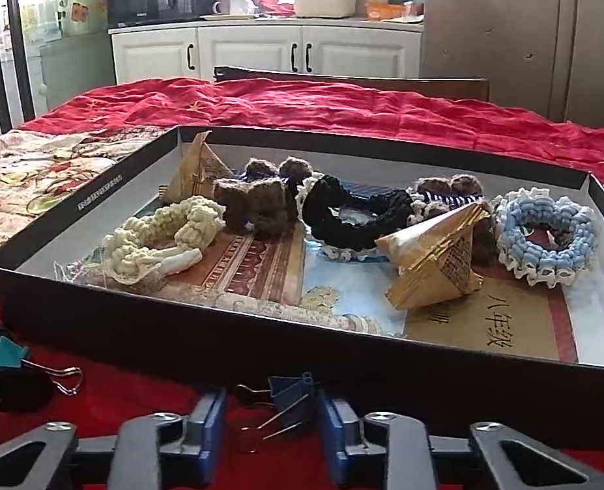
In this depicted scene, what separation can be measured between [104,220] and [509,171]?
0.901ft

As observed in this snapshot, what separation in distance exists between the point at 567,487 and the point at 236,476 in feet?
0.386

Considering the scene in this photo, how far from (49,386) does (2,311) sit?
2.18 inches

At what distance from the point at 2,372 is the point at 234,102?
1.494 feet

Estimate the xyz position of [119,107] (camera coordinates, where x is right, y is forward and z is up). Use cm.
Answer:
(-23.6, 58.9, 18.5)

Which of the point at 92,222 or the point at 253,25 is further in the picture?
the point at 253,25

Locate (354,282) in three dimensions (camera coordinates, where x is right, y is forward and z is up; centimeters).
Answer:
(2.6, 24.3, -1.8)

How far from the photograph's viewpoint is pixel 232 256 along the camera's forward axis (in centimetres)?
26.5

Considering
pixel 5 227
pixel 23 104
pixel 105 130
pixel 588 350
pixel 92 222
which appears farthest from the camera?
pixel 23 104

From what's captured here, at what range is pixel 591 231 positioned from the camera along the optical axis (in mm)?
232

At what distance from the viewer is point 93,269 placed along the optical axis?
0.250m

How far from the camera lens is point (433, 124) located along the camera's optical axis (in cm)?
48.1

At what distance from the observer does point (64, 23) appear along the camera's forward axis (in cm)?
185.8

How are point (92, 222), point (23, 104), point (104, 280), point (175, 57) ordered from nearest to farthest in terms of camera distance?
point (104, 280)
point (92, 222)
point (23, 104)
point (175, 57)

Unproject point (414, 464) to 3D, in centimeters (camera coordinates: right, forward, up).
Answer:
(1.9, 7.4, -3.7)

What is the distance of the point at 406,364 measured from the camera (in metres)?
0.153

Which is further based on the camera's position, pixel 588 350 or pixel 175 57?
pixel 175 57

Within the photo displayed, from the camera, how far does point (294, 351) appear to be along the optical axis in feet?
0.532

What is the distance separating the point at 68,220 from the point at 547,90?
1.367 m

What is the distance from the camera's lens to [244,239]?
0.280m

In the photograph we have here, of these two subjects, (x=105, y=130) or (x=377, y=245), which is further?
(x=105, y=130)

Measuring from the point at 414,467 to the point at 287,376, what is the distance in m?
0.099

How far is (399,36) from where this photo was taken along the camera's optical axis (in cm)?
163.3
